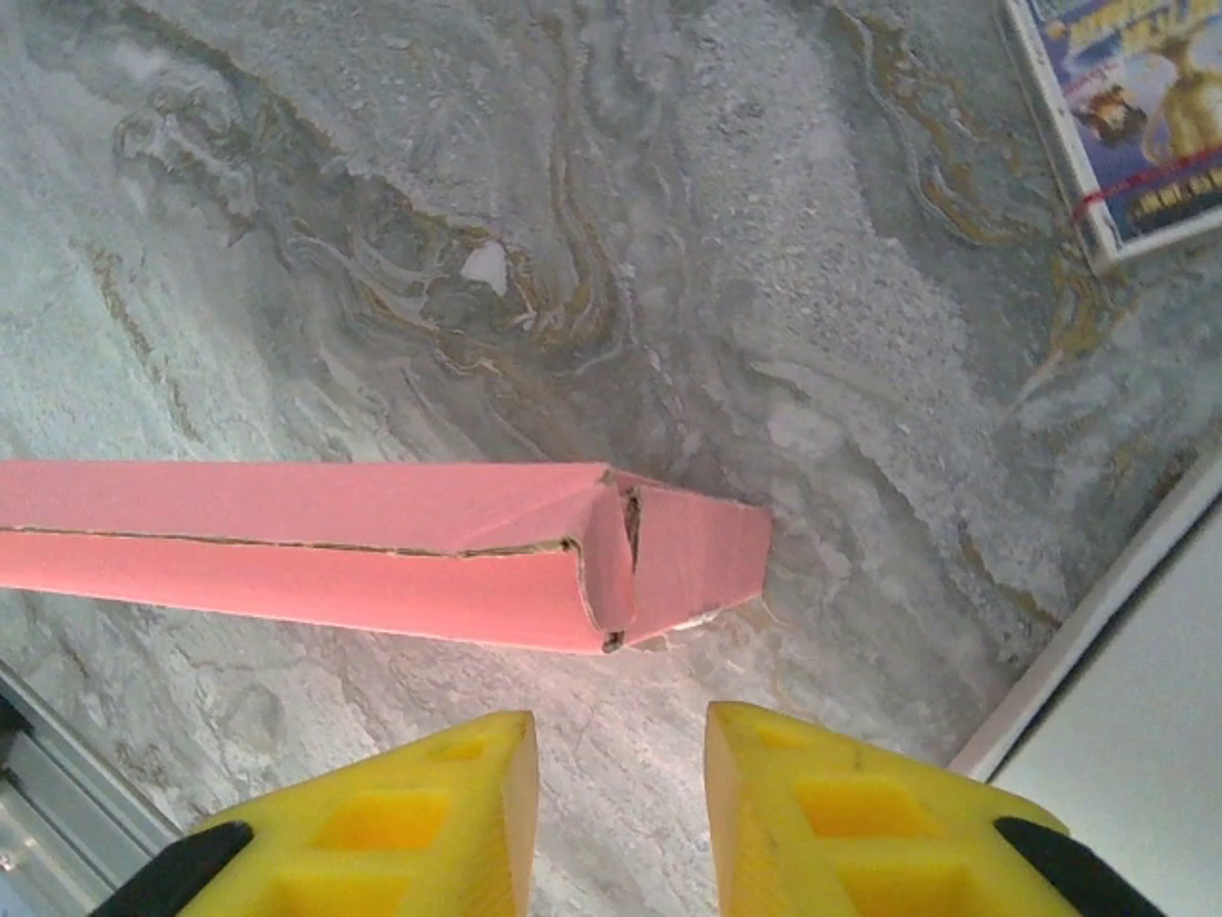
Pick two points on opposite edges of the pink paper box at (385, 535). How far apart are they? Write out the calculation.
Physical size: about 3.1 cm
Edge pixels: (385, 464), (385, 630)
Size in the image = 630 - 464 = 166 px
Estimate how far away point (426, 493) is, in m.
0.133
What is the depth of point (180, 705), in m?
0.341
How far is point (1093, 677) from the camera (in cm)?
18.5
